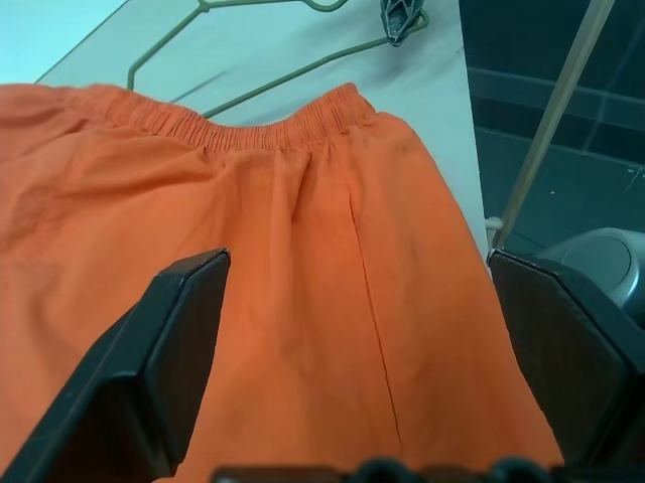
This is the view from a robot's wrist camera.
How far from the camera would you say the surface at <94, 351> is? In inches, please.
2.5 in
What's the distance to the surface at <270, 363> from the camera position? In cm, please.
18.0 cm
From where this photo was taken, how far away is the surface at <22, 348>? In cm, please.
18.1 cm
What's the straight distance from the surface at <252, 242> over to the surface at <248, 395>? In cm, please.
7.8 cm
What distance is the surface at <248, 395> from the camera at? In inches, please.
6.9 in
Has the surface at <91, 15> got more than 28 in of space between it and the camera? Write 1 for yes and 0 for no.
0
